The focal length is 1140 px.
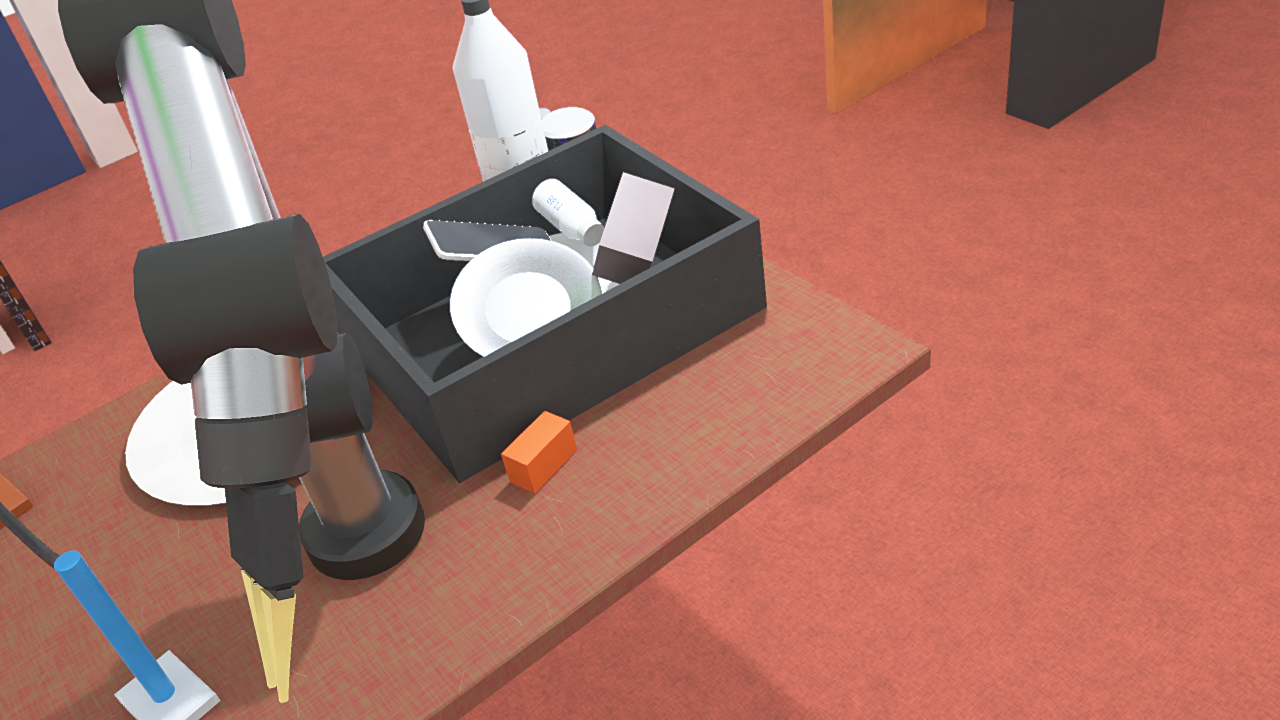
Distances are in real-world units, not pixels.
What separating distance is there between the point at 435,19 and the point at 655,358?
126.82 inches

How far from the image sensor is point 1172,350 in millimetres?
2301

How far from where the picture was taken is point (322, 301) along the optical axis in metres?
0.720

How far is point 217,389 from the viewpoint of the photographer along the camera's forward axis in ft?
2.248

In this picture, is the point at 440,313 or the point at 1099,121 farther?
the point at 1099,121

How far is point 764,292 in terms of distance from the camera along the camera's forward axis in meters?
1.271

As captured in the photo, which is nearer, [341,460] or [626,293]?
[341,460]

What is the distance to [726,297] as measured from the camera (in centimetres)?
123.8

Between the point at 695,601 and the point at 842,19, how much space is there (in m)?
1.745

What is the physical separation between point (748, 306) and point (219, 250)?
0.697m

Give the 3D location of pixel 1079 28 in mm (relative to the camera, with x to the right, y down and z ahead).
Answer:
(1102, -831, 2853)

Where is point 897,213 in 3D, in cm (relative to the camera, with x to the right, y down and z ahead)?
(63.2, -36.0, 279.4)

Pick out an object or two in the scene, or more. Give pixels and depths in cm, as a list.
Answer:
- bottle [567, 212]: 131.4 cm

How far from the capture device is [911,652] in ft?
6.101

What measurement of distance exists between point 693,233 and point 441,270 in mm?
304

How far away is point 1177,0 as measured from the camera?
3.419 m

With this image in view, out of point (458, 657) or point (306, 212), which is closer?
point (458, 657)

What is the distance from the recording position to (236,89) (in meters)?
3.888
